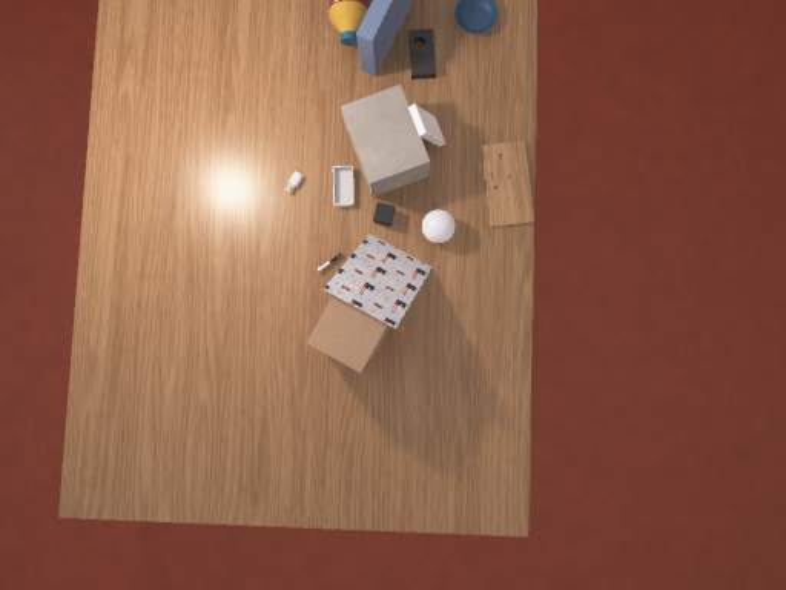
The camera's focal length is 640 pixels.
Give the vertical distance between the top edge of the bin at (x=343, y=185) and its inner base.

14 mm.

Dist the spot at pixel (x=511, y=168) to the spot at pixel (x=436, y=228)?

183 mm.

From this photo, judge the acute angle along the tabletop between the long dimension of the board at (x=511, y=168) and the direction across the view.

84 degrees.

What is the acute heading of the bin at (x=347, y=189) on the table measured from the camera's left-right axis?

88 degrees.

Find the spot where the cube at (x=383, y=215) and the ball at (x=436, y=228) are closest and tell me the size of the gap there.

52 mm.

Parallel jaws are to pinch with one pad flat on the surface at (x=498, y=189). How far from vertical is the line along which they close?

0 degrees.

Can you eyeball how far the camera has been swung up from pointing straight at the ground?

5 degrees.

